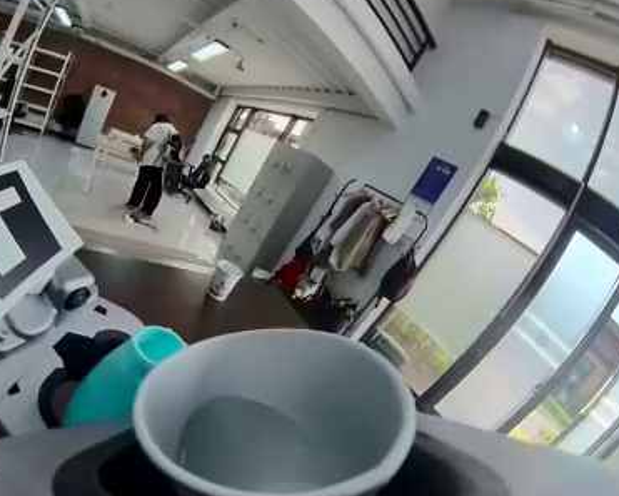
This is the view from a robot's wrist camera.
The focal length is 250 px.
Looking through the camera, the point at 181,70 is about 5.40m away.
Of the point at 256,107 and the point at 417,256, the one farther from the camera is the point at 256,107.
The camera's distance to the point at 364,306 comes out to 2.48m.
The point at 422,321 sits 2.44m from the camera.
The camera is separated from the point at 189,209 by 5.07m.
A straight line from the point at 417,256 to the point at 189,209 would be 4.60m long.
